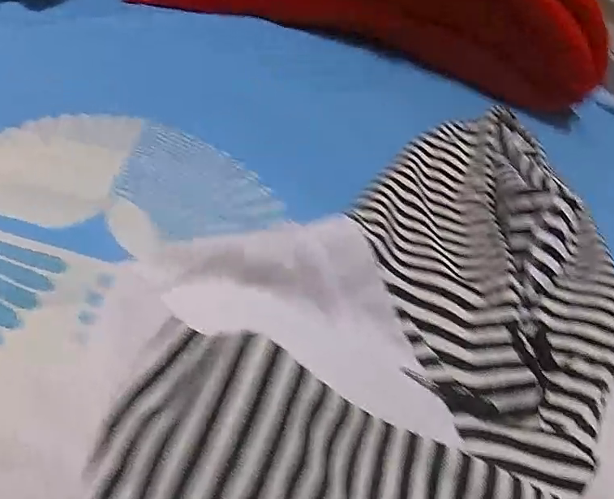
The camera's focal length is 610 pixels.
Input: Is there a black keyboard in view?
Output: nope
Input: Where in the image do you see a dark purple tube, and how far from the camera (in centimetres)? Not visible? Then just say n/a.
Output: n/a
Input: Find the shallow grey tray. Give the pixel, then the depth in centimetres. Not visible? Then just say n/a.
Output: n/a
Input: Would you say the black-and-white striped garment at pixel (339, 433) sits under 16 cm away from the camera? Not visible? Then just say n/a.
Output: nope
